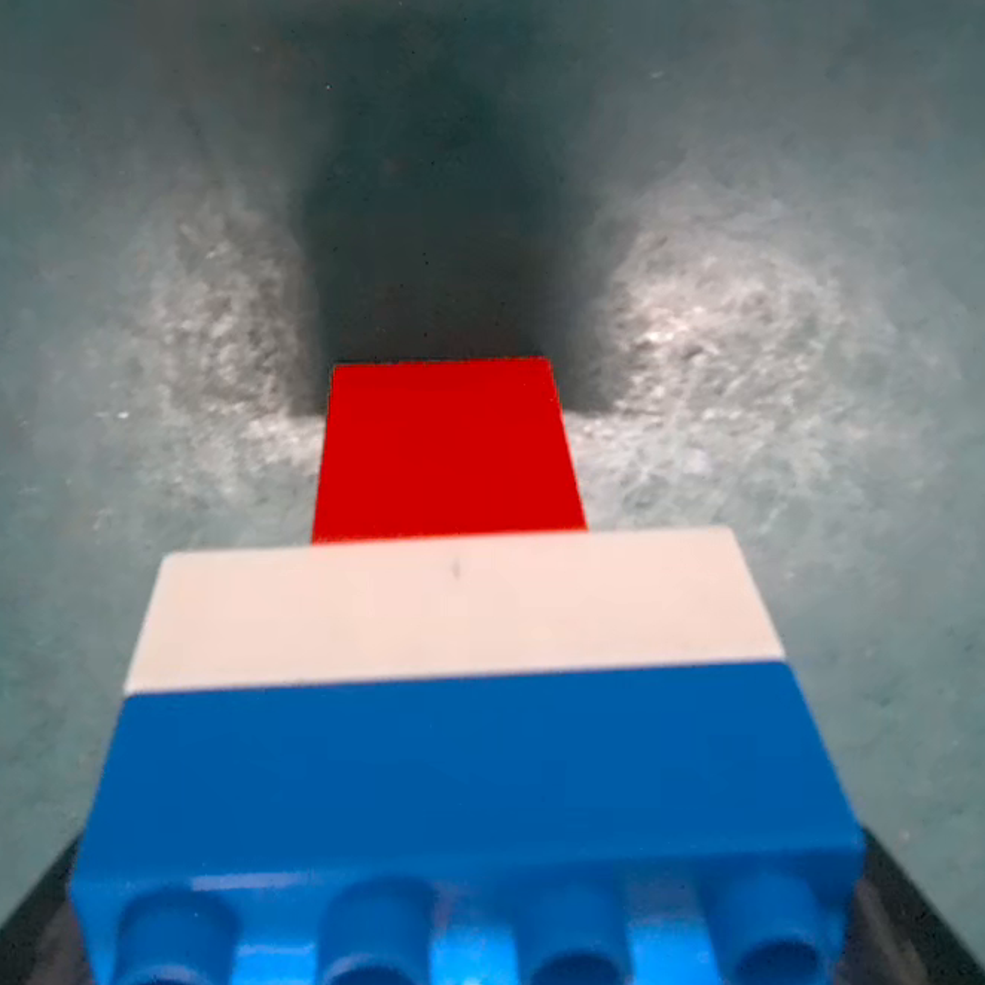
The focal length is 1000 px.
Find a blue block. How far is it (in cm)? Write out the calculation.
Location: (435, 892)
Edges: (85, 930), (852, 887)
Span in pixels = sqrt((852 - 85)^2 + (930 - 887)^2) = 768 px
Actual span ≈ 5.9 cm
Distance from the camera = focal length * actual span / span in pixels = 1000 * 5.9 / 768 = 7.7 cm
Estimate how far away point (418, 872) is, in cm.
7.5
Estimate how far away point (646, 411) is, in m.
0.147
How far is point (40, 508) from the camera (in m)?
0.156
